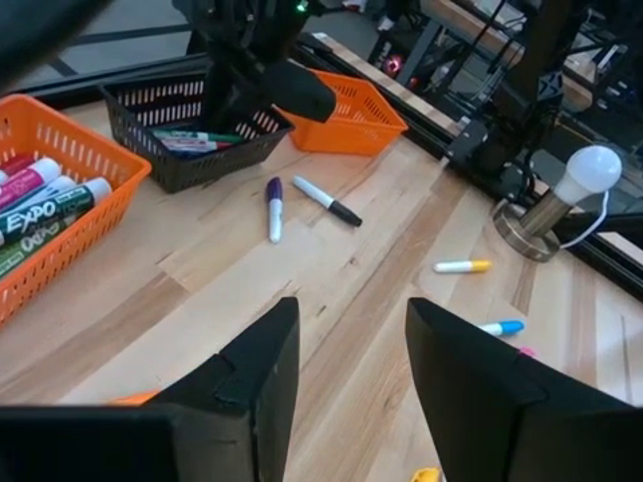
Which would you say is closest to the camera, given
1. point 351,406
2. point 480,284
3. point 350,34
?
point 351,406

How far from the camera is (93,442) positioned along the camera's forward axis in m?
0.035

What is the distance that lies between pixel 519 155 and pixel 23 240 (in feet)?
2.074

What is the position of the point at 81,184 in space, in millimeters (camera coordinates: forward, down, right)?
(312, -41, -174)

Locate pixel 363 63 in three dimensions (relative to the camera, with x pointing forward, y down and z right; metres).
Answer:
(0.826, -0.337, 0.080)

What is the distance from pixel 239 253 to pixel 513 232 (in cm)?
39.1

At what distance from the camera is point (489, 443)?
0.220ft

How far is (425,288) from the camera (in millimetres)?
449

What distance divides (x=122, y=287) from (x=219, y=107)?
194 mm

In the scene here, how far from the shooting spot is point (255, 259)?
0.382 m

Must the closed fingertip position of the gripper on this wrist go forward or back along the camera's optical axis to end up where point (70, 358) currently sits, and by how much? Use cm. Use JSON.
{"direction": "forward", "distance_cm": 15.2}

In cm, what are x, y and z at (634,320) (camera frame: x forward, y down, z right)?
(58.5, 10.8, 42.4)

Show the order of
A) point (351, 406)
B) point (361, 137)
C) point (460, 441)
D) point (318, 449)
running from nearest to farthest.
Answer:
1. point (460, 441)
2. point (318, 449)
3. point (351, 406)
4. point (361, 137)

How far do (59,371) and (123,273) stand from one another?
0.275 ft

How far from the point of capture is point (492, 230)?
23.47 inches

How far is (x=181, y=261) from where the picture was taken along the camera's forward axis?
0.347 metres

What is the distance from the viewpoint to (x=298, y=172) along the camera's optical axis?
500 millimetres

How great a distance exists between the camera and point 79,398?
0.816ft

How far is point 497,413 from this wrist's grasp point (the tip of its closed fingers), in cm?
4.8

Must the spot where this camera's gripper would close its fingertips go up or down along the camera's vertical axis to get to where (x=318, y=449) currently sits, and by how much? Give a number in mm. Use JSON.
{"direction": "down", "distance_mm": 119}

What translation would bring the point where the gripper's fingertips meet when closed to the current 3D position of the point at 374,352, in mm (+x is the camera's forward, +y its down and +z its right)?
(253, 73, 35)

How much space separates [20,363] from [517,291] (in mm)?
490

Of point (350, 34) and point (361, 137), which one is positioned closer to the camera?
point (361, 137)

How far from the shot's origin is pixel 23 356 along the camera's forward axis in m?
0.252

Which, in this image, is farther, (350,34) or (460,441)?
(350,34)

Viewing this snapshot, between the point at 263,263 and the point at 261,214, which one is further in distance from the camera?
the point at 261,214

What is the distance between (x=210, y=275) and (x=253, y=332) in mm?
277
